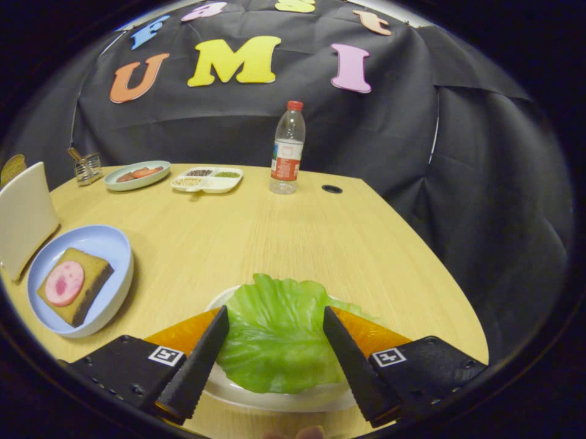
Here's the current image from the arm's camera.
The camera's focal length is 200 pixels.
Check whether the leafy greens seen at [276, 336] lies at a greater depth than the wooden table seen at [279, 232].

no

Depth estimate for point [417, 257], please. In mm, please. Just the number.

275

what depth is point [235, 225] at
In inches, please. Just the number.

12.3

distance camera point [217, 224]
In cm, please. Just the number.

30.9

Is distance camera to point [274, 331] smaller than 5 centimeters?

no

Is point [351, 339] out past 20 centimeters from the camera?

no

